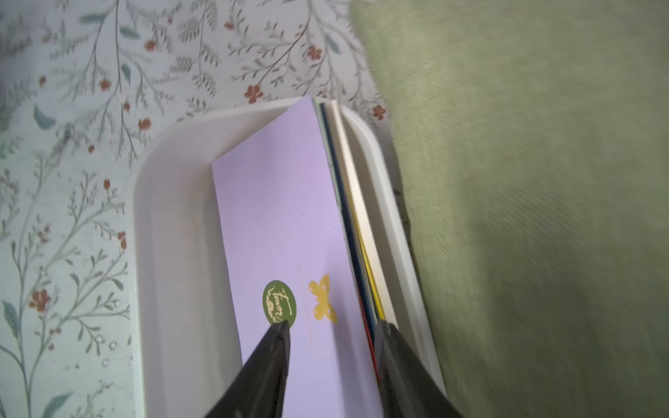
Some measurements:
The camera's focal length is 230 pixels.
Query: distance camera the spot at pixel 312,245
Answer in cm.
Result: 14.1 cm.
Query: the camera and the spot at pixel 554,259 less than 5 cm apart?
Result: no
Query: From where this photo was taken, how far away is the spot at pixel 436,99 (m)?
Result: Roughly 0.129 m.
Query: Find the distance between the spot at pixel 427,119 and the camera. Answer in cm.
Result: The spot at pixel 427,119 sits about 13.3 cm away.
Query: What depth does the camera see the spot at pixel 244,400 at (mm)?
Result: That's 60 mm.
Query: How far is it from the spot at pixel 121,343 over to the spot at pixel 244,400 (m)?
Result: Straight line: 0.201 m.
